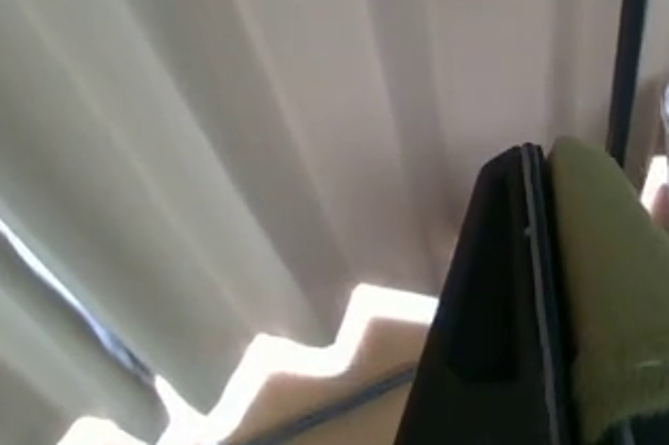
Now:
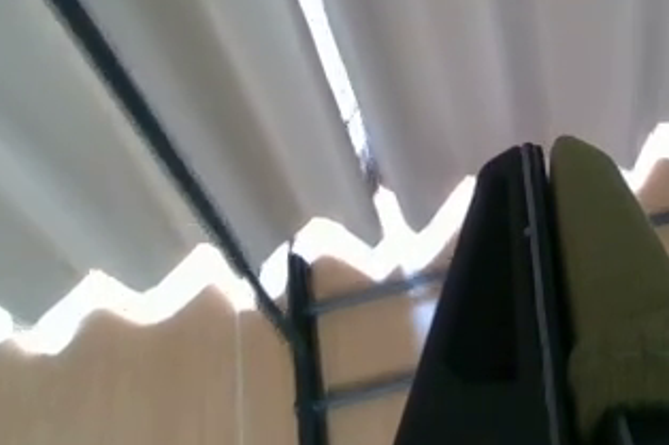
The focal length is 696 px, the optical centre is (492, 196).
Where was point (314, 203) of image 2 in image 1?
[72, 404]
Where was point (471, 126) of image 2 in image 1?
[244, 284]
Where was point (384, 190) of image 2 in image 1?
[157, 376]
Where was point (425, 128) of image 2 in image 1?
[190, 301]
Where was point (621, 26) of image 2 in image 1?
[391, 164]
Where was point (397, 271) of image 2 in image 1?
out of view
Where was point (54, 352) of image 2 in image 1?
out of view
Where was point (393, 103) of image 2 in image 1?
[138, 287]
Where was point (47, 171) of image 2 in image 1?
out of view
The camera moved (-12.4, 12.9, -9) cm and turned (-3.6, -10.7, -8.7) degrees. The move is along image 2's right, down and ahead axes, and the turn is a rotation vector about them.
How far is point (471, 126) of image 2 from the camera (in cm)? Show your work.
Match in image 1: (244, 284)
Lens distortion: small
Corrected for the turn = (244, 284) rotated by (3.6, 10.7, 8.7) degrees = (377, 210)
Disparity in x = 377 - 471 = -94 px
Pixels from centre = 377 - 492 = -115 px
Depth = (focal length · move right - pixels from centre · move ahead) / disparity = (696 · (-12.4) - (-115) · (-9)) / (-94) = (-8630.4 - 1035) / (-94) = -9665.4 / (-94) = 102.8 cm
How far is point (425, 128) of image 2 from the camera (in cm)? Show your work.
Match in image 1: (190, 301)
Lens distortion: small
Corrected for the turn = (190, 301) rotated by (3.6, 10.7, 8.7) degrees = (327, 217)
Disparity in x = 327 - 425 = -98 px
Pixels from centre = 327 - 492 = -165 px
Depth = (focal length · move right - pixels from centre · move ahead) / disparity = (696 · (-12.4) - (-165) · (-9)) / (-98) = (-8630.4 - 1485) / (-98) = -10115.4 / (-98) = 103.2 cm
